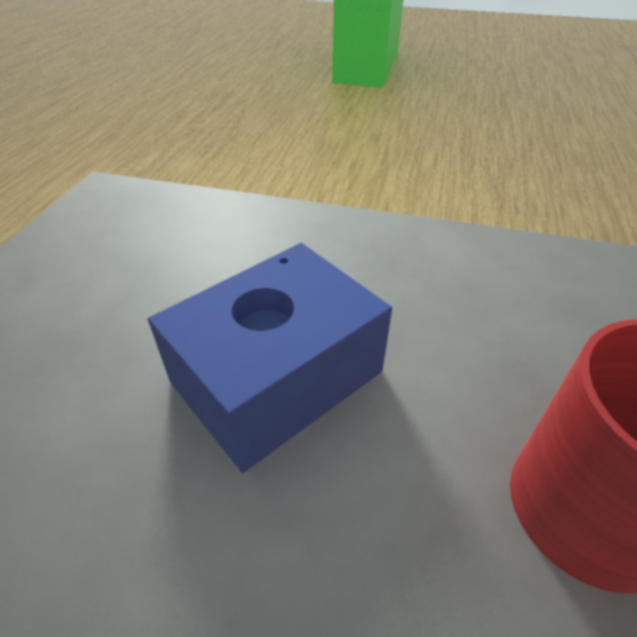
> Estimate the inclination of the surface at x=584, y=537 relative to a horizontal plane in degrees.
90 deg.
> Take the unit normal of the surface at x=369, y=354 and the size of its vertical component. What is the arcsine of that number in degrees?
0 deg.
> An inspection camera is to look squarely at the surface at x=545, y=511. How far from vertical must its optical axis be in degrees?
90 deg.
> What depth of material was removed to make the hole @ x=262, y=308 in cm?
1.7 centimeters.
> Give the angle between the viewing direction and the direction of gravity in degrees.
45 deg.
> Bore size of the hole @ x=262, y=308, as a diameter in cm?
3.2 centimeters.
